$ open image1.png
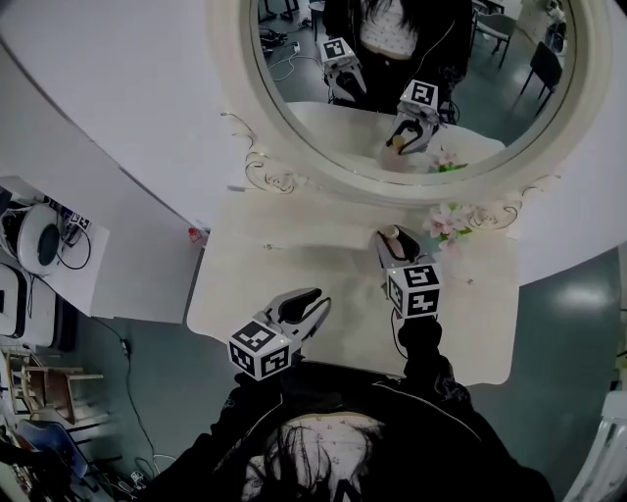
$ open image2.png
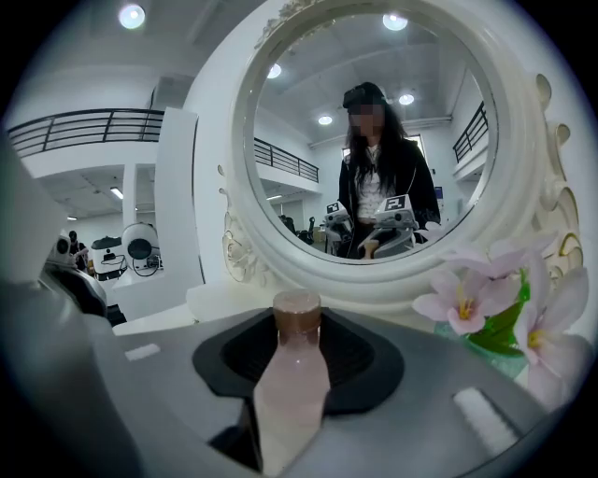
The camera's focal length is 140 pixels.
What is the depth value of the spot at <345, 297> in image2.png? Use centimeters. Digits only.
15.5
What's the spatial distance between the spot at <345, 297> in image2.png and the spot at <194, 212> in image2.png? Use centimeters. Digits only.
101.0
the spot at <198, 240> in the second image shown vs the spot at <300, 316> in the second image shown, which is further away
spot at <198, 240> in the second image shown
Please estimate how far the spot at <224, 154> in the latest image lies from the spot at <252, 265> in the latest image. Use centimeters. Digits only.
27.8
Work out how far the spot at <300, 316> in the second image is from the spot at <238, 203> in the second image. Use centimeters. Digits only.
25.6
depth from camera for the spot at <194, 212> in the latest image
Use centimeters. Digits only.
79.4
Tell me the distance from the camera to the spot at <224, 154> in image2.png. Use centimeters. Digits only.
29.3
